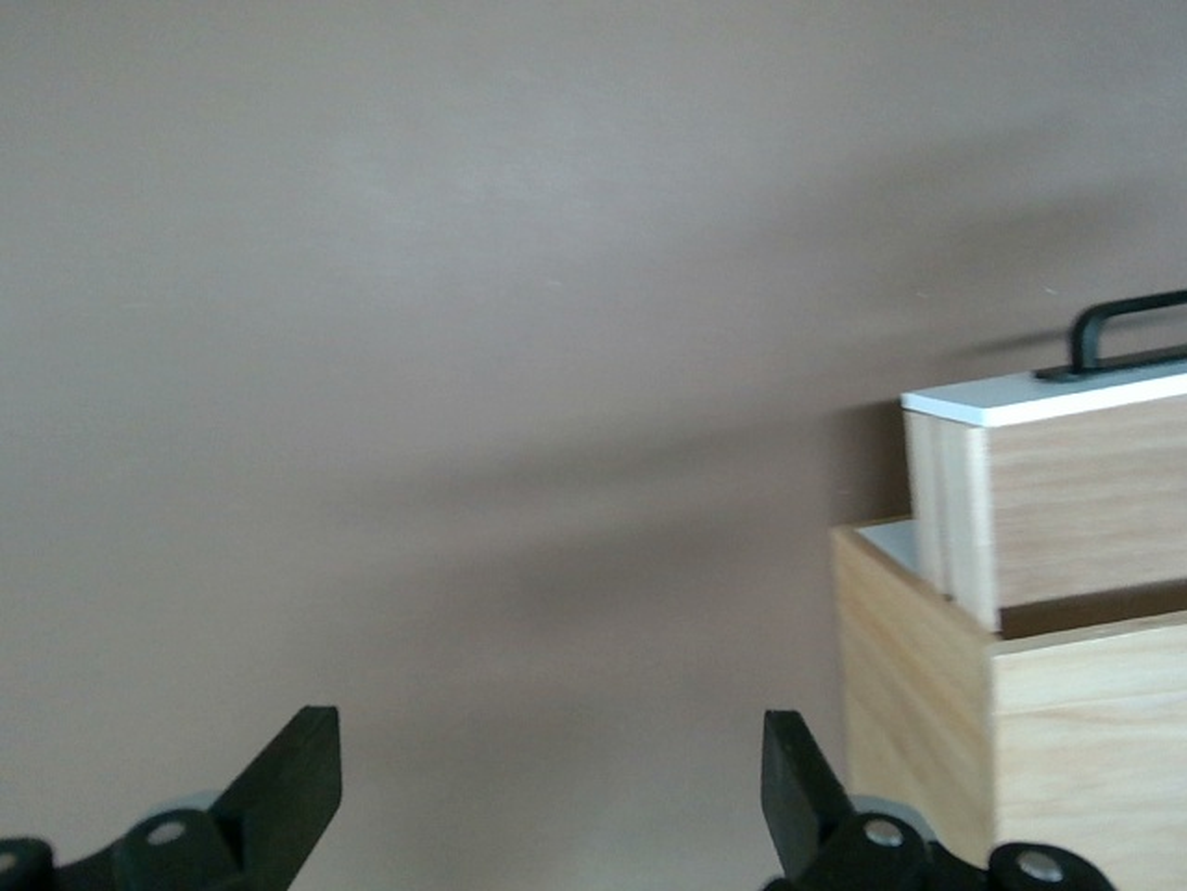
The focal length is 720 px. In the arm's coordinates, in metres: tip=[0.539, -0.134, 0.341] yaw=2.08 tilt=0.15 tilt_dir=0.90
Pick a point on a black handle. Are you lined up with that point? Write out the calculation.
Black handle: pixel (1089, 323)
Where the gripper would land: (555, 430)
Gap right in the picture: about 0.276 m
Gap up in the picture: about 0.074 m
Picture right, in the arm's axes = (cos(yaw), sin(yaw)) = (cos(2.08), sin(2.08)) = (-0.487, 0.873)
Picture up, in the arm's axes = (-sin(yaw), cos(yaw)) = (-0.873, -0.487)
Move = gap right * picture right + gap up * picture up = 0.276 * (-0.487, 0.873) + 0.074 * (-0.873, -0.487) = (-0.199, 0.205) m
Target = tip + move = (0.539, -0.134) + (-0.199, 0.205) = (0.340, 0.071) m
Length of the move = sqrt((-0.199)^2 + 0.205^2) = 0.286 m
Lined up (within 0.02 m)? 0.286 >= 0.02, so no
